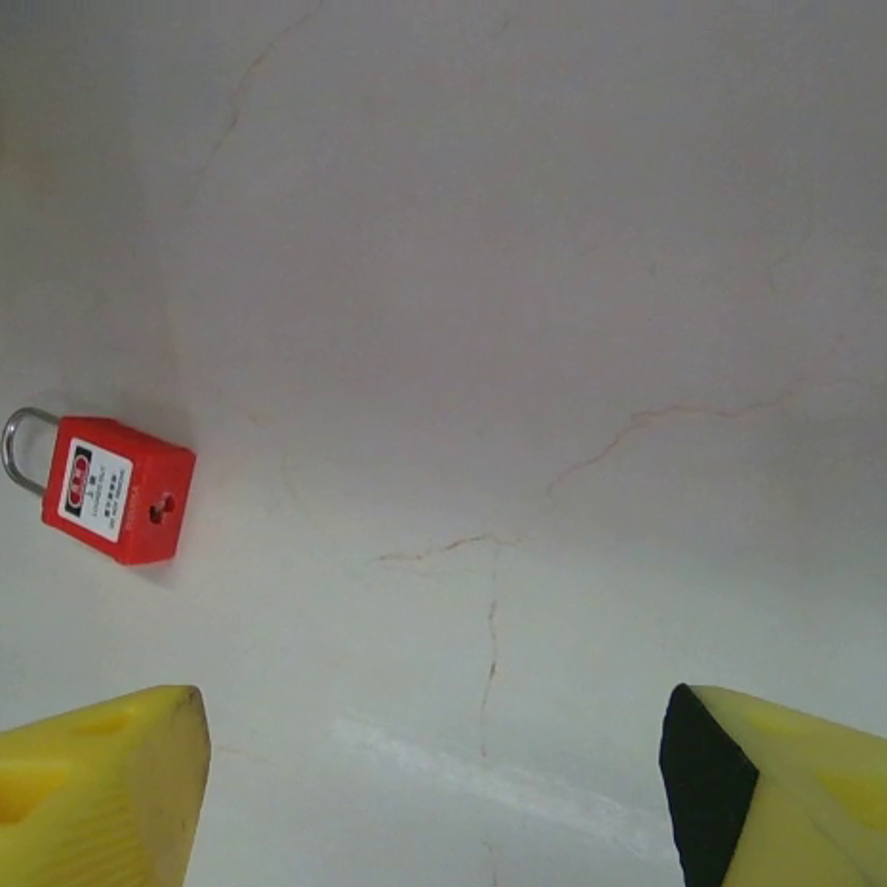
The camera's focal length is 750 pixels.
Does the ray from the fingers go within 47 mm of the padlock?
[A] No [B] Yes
A
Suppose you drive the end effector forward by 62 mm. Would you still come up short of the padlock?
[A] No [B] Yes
B
